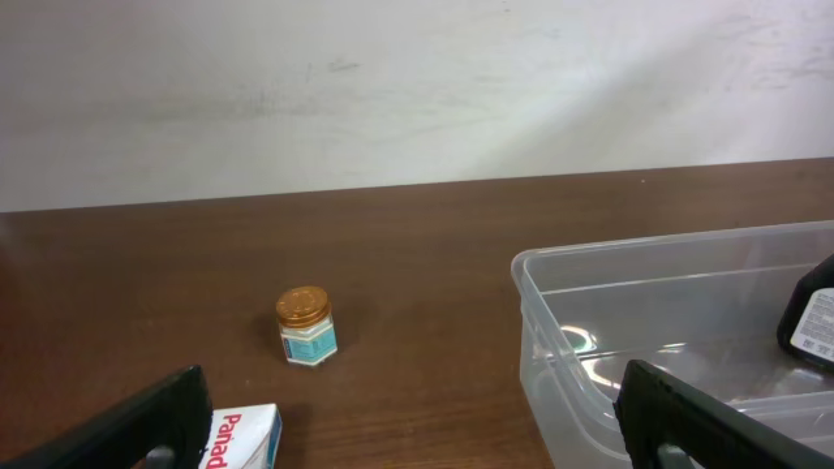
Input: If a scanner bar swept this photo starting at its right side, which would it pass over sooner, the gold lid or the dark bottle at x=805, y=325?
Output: the dark bottle
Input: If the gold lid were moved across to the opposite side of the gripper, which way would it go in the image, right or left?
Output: right
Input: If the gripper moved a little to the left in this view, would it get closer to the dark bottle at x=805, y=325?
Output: no
